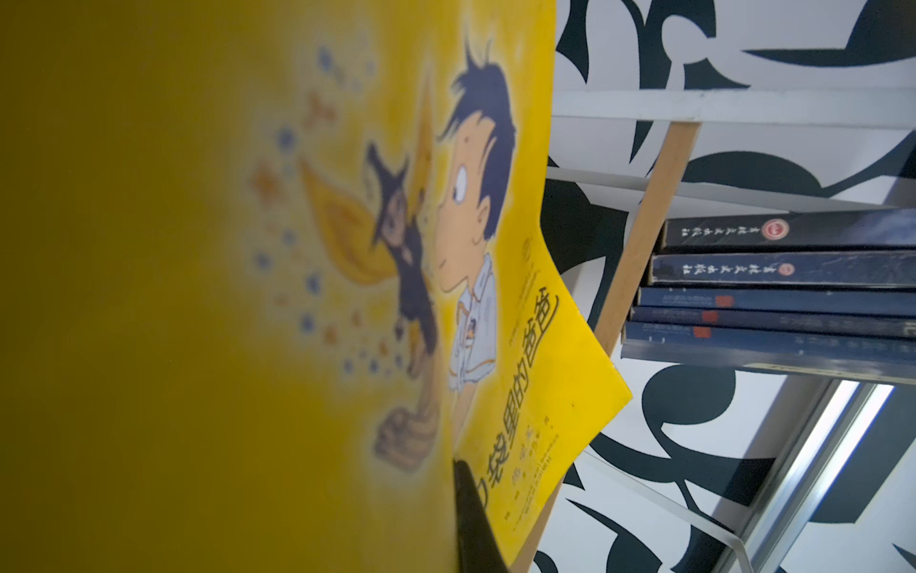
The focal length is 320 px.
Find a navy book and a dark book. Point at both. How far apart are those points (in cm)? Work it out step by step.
Navy book: at (761, 351), depth ≈ 14.5 cm
Dark book: at (777, 231), depth ≈ 13.6 cm
Gap across the image ≈ 4.9 cm
Depth gap = 14.5 - 13.6 = 0.9 cm
Straight-line distance = sqrt(gap across the image^2 + depth gap^2) = sqrt(4.9^2 + 0.9^2) = 5.0 cm
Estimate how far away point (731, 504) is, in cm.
37.6
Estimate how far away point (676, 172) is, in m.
0.146
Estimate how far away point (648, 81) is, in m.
0.374
